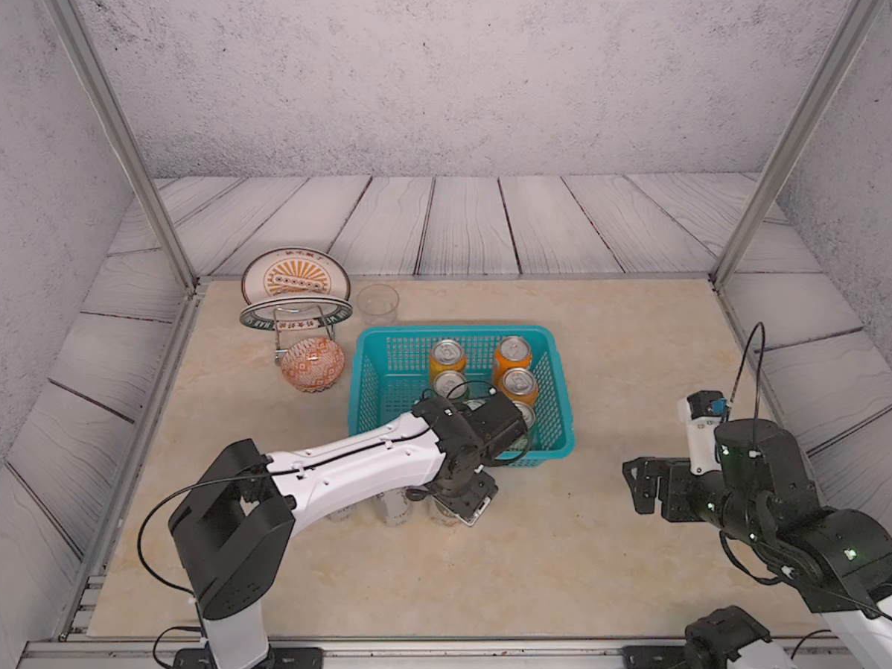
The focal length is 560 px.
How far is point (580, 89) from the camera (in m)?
0.947
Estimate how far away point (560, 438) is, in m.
0.888
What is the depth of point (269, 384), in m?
1.055
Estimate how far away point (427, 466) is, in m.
0.565
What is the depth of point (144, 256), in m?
1.106
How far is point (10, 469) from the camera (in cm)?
73.6
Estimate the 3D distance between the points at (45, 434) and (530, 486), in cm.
73.4
